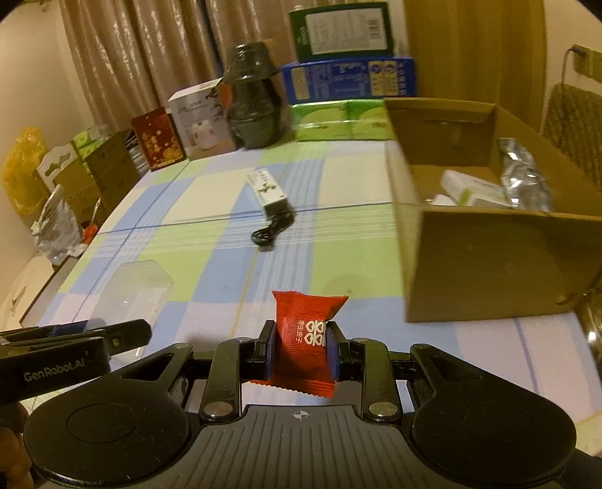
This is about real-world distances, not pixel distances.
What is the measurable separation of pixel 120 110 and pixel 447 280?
6.686 ft

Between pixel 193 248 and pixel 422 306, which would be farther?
pixel 193 248

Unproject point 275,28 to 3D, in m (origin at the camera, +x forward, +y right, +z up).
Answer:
(1.090, -0.127, 1.205)

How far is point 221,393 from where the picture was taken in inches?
2.48

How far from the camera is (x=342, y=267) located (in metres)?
0.316

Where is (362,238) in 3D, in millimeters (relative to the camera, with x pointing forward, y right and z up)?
(345, 78, 27)

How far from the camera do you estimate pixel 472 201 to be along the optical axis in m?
0.267

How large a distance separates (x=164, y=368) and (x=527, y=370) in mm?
275

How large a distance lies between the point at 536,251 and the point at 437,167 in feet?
1.057

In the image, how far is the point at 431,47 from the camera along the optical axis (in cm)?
52.1

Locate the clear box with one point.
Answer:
(137, 291)

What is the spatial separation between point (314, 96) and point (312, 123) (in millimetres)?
64

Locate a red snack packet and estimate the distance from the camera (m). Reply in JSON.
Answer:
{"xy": [307, 344], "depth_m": 0.127}

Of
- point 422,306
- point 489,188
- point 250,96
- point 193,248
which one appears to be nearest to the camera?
point 422,306

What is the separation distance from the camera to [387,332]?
0.803 ft

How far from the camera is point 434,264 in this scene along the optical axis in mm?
190

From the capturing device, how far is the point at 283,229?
38.8 centimetres

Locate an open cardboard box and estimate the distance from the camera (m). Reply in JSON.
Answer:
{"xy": [485, 263], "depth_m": 0.178}

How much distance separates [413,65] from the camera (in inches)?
16.23

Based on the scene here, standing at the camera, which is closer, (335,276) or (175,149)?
(335,276)
